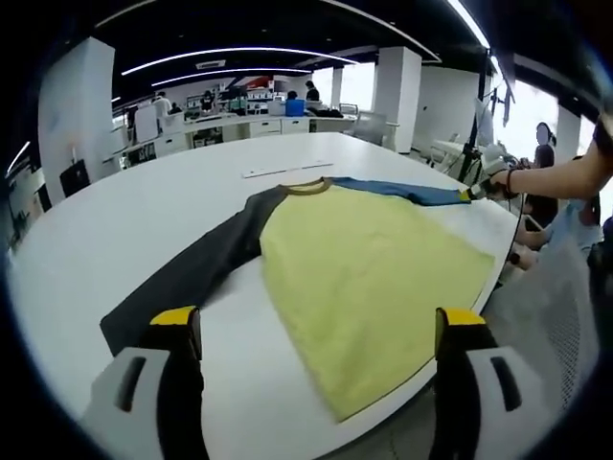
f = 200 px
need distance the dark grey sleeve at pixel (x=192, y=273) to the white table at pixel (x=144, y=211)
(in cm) 30cm or so.
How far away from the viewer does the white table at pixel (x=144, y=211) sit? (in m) Estimated at 0.37m.
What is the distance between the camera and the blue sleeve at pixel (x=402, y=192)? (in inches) The camera is 19in from the blue sleeve at pixel (x=402, y=192).
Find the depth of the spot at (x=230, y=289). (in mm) Close to 230mm.
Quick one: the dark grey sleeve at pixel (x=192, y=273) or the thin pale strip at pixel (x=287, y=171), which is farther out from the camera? The farther one is the thin pale strip.
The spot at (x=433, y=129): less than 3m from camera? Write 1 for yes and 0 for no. 0
